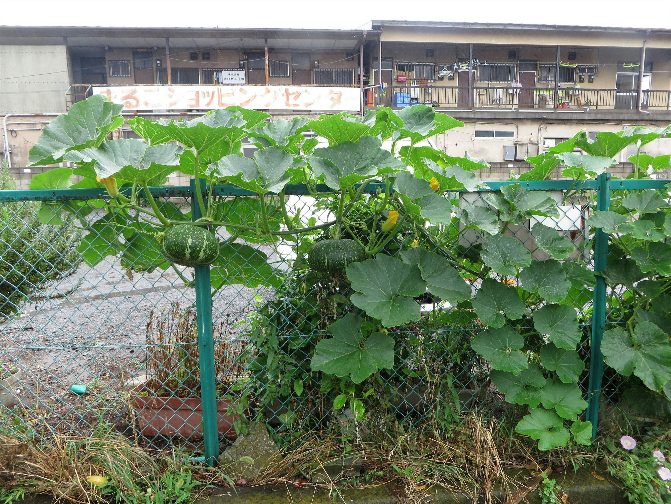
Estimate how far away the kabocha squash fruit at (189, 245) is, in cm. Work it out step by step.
Endpoints: (160, 245), (219, 245)
Actual span ≈ 21.1 cm
Span in pixels = 219 - 160 = 59 px
Focal length ≈ 440 px
Distance from the camera = focal length × actual span / span in pixels = 440 × 21.1 / 59 = 157.4 cm
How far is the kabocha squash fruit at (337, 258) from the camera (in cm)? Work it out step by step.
Endpoints: (308, 258), (366, 256)
Actual span ≈ 22.2 cm
Span in pixels = √((366 - 308)² + (258 - 256)²) = 58 px
Distance from the camera = focal length × actual span / span in pixels = 440 × 22.2 / 58 = 168.4 cm
